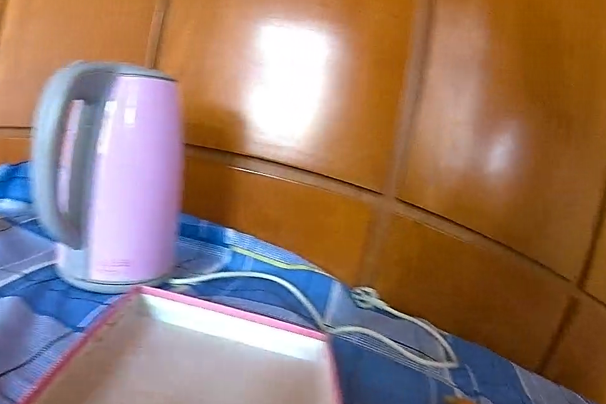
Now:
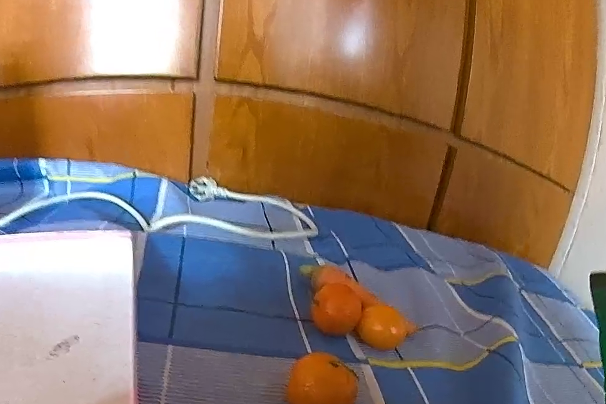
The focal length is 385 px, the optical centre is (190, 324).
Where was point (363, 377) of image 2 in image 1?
out of view
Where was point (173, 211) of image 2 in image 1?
[346, 317]
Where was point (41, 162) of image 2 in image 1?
[229, 232]
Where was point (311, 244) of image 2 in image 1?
[451, 374]
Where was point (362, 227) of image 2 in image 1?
[488, 363]
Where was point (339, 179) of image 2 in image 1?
[477, 313]
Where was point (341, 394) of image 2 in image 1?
out of view
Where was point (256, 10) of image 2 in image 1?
[442, 142]
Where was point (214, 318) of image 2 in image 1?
out of view
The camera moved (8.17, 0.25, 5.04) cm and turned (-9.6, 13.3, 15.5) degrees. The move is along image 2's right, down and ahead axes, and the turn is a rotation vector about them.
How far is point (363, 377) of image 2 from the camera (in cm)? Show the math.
Same point in image 1: out of view, so can't triangulate
Depth by eye: about 23.7 cm
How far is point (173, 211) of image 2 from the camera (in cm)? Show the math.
Same point in image 1: (346, 317)
Lens distortion: too large to triangulate
Depth by eye: about 42.4 cm
